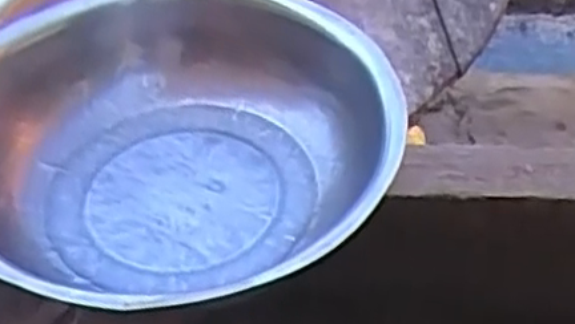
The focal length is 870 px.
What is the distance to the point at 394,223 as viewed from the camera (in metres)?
0.779

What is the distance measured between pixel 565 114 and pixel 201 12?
160.0 cm

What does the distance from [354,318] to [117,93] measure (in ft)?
1.044

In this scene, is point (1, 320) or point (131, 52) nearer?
point (131, 52)

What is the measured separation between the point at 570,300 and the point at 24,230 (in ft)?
1.653

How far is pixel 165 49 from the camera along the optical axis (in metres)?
0.818

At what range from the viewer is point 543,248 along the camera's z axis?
778 millimetres

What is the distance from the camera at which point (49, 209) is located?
2.515 feet

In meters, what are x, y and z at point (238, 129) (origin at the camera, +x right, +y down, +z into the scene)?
(-0.045, -0.030, 0.828)

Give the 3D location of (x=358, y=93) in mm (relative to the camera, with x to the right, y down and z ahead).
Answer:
(63, -60, 766)

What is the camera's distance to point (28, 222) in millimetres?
741

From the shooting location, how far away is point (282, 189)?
30.30 inches

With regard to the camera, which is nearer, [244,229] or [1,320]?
[244,229]

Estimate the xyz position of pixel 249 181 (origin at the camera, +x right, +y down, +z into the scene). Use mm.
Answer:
(-33, 17, 779)

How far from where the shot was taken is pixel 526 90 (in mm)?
2262

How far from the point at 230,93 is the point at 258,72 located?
34mm

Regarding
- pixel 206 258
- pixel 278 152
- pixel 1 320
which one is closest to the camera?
pixel 206 258

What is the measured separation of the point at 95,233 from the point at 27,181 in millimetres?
85

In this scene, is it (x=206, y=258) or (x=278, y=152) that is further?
(x=278, y=152)

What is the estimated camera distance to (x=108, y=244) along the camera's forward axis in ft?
2.416

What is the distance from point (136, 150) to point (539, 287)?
0.400 metres

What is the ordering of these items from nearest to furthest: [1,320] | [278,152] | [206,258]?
[206,258] → [278,152] → [1,320]

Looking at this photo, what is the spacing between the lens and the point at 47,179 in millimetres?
791
